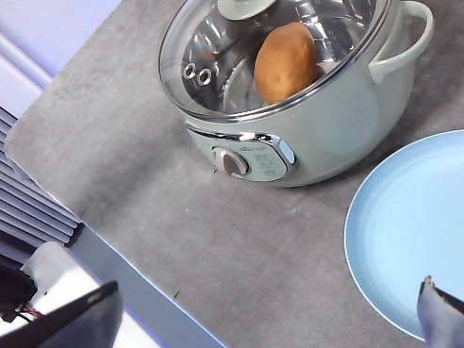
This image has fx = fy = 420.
Need to move the gripper toward the lid — which way sideways should it go?
left

Horizontal direction for moving the potato to the lid? (left/right)
left

